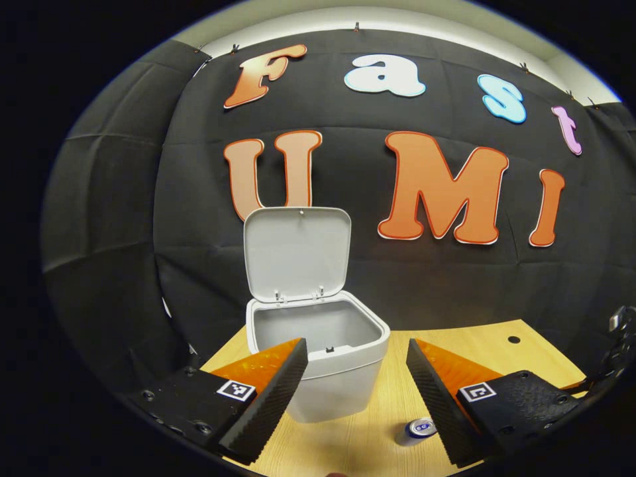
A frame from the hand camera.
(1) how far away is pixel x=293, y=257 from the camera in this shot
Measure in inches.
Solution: approx. 17.1 inches
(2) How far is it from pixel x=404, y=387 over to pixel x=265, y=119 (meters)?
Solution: approx. 0.985 meters
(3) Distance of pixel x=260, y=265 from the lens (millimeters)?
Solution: approx. 414 millimeters
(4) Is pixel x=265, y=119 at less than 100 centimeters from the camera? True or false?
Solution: true
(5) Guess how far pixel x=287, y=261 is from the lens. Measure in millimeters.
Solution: approx. 432 millimeters
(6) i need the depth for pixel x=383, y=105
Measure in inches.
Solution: approx. 18.5 inches
